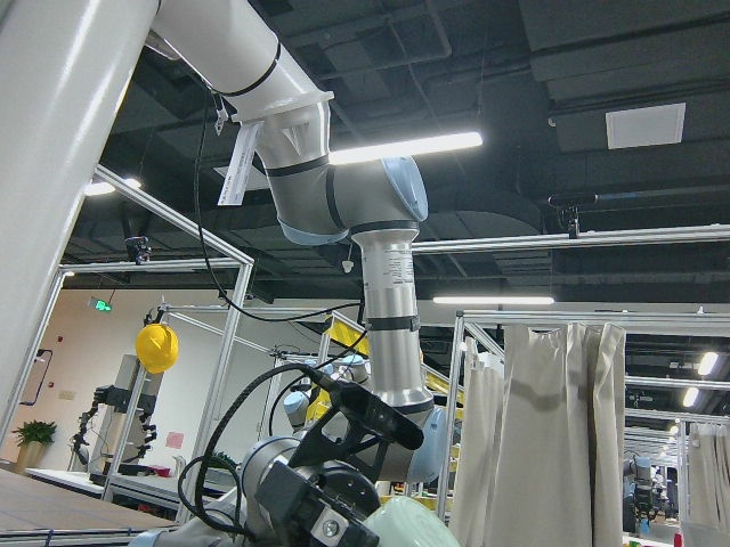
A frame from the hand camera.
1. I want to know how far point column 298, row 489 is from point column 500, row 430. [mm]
1889 mm
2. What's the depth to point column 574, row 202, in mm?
1419 mm
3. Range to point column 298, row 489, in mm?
431 mm
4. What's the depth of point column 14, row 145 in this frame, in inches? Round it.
18 in
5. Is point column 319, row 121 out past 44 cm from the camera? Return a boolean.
True
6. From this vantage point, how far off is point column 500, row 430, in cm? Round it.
216 cm
